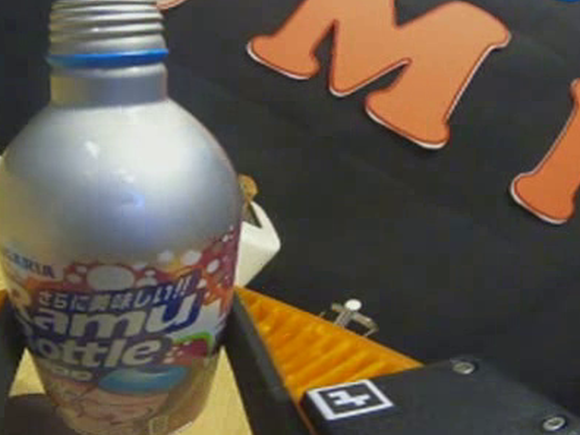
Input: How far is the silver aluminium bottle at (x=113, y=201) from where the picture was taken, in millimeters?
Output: 94
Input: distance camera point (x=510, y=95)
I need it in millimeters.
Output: 808
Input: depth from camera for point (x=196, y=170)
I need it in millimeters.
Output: 107
